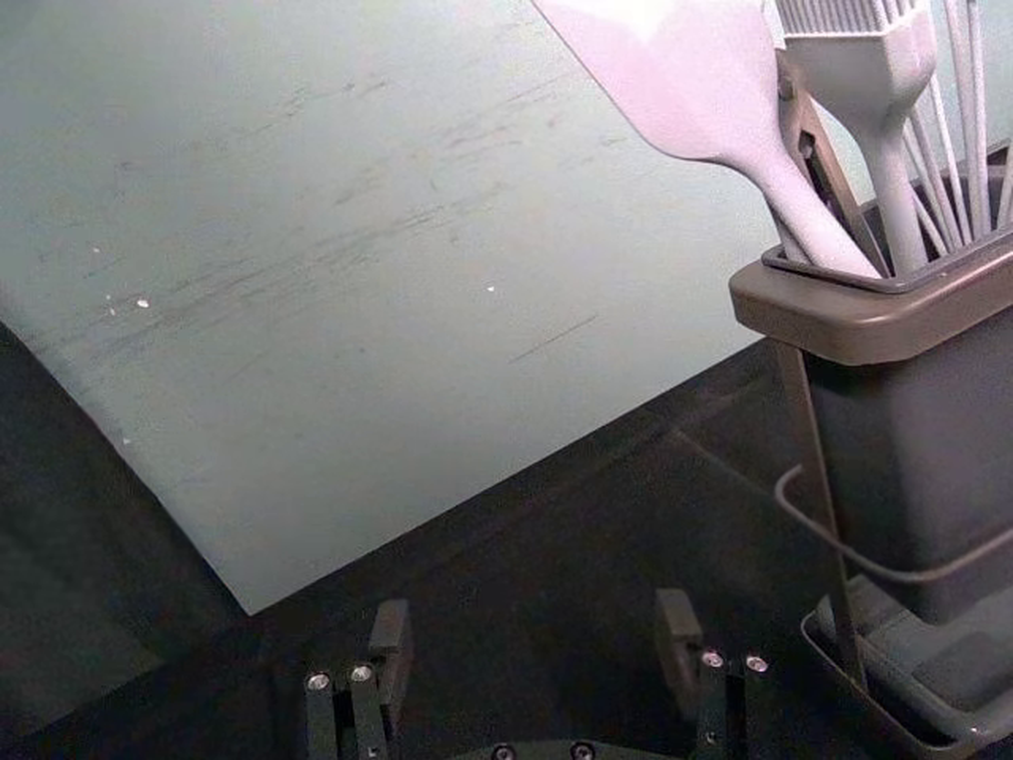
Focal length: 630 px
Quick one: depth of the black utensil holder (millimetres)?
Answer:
Approximately 177 millimetres
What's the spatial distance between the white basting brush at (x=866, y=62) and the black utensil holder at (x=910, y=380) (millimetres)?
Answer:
Approximately 87 millimetres
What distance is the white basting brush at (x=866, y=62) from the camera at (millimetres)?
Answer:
Approximately 148 millimetres
